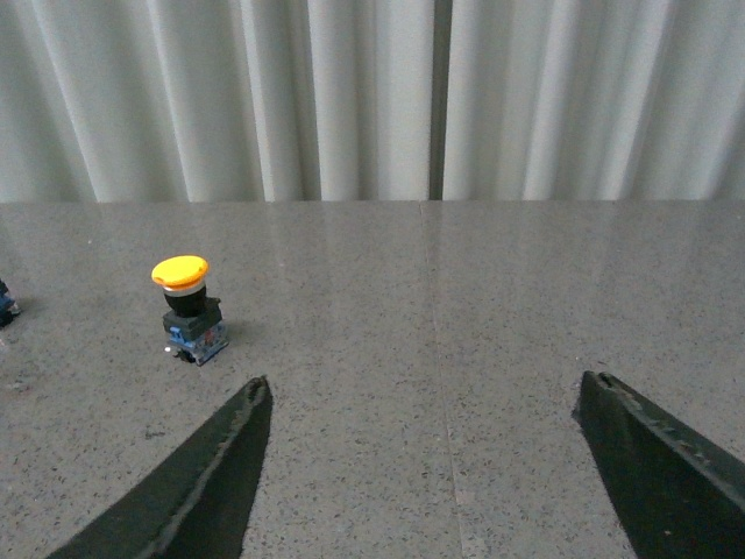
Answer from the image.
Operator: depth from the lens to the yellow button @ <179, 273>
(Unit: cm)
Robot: 32.1 centimeters
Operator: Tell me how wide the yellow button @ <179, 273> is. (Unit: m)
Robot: 0.038 meters
